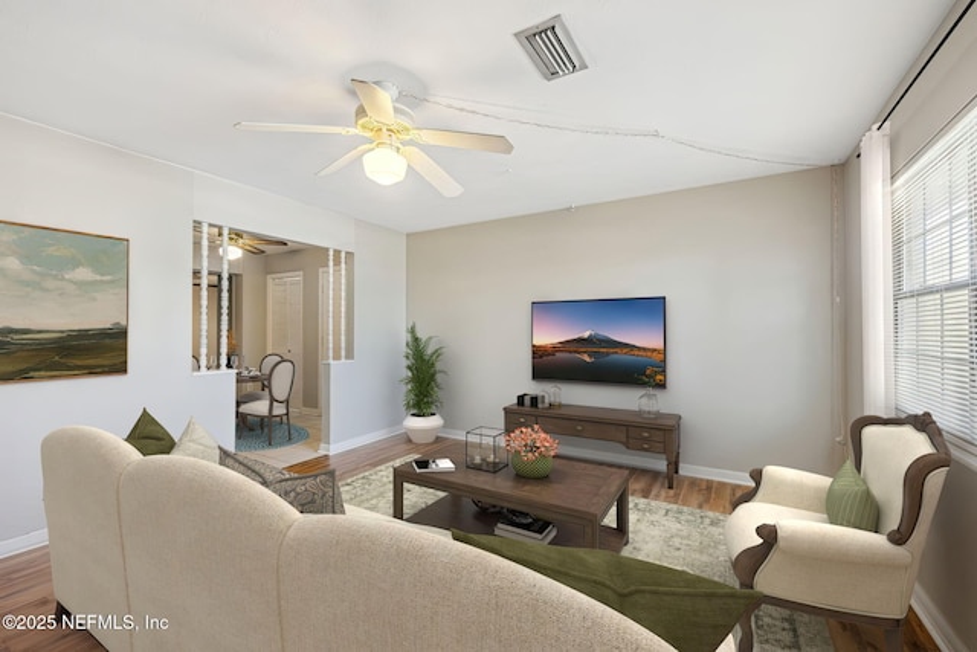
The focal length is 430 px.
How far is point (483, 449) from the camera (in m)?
2.83
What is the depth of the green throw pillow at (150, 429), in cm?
181.5
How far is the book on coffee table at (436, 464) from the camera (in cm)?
268.4
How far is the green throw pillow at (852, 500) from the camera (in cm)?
181.9
